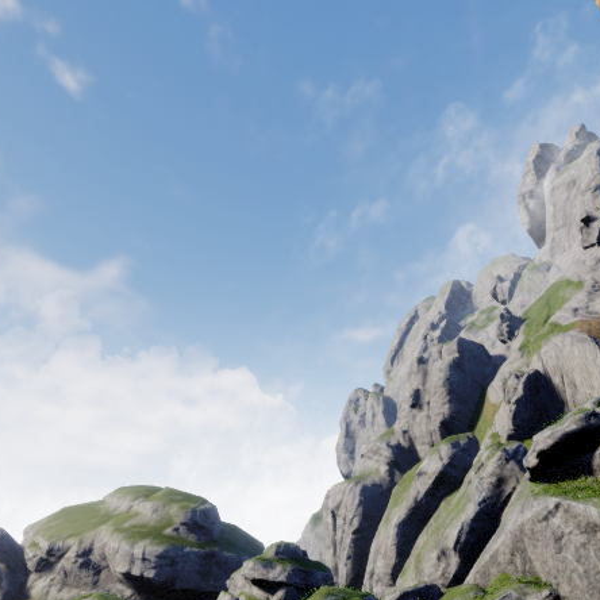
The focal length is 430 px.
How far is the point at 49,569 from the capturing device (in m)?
55.6

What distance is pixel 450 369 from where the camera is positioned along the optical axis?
76.9 meters

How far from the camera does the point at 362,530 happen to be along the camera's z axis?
6463 cm

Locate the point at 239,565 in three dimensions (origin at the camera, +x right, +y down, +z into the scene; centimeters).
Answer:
(-794, 3534, 5395)

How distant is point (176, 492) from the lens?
215 feet

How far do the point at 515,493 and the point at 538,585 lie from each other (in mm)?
15440

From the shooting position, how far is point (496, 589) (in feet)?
96.2

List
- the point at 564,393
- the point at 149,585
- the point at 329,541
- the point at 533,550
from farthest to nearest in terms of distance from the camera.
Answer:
the point at 329,541 > the point at 564,393 > the point at 149,585 > the point at 533,550

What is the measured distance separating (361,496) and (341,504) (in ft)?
13.3

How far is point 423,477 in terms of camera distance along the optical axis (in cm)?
6228

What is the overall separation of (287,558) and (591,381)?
138 feet

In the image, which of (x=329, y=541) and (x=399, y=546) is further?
(x=329, y=541)

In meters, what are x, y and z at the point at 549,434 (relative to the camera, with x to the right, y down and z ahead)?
(19.31, 10.48, 32.28)

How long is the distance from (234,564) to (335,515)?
2083 cm

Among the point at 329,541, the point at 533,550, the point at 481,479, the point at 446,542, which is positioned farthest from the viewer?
the point at 329,541

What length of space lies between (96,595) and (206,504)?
100 ft

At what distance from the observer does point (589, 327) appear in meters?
57.6

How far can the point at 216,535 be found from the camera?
193 feet

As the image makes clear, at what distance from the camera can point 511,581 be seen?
3114cm

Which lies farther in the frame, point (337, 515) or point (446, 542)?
point (337, 515)

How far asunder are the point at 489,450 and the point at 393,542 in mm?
20391

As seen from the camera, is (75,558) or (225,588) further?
(75,558)

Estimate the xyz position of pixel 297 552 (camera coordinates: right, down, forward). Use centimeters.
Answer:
(-17, 2521, 4062)
